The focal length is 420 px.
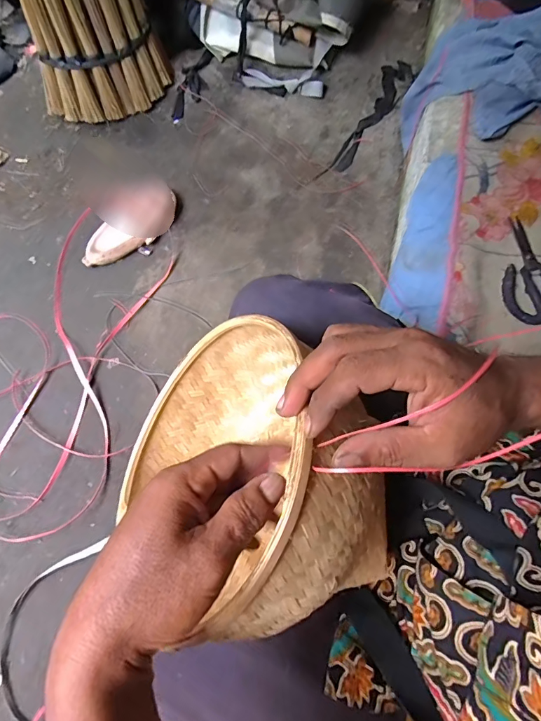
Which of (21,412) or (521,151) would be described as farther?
(21,412)

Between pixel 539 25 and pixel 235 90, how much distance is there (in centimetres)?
69.3

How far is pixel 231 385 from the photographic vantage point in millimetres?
496

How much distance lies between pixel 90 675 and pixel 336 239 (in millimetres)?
940

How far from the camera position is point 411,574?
15.62 inches

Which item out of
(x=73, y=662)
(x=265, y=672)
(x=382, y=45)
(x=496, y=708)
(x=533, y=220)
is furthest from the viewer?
(x=382, y=45)

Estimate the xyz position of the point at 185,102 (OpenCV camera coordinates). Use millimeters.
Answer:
(-229, -693, 1058)

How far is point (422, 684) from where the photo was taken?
35.7 centimetres

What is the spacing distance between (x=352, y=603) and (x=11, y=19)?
1.60m

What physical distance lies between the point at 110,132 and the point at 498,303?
1.03 m

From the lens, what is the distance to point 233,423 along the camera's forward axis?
1.706ft

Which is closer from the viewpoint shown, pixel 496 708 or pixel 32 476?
pixel 496 708

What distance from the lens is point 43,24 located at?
85.4 centimetres

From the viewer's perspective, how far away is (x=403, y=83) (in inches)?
41.74

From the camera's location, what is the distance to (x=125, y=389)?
2.924 ft

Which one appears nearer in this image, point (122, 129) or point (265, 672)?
point (265, 672)

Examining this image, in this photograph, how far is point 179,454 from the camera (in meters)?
0.49

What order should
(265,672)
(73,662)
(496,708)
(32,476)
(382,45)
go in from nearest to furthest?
(73,662) < (496,708) < (265,672) < (32,476) < (382,45)

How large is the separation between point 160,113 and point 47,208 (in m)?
0.39

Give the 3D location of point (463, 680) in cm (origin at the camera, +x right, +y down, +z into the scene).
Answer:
(14.1, 23.2, 32.6)

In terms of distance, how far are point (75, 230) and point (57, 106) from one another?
1.150 feet

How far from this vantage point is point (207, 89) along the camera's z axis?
3.515ft

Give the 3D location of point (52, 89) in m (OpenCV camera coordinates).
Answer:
(-0.549, -0.683, 0.981)
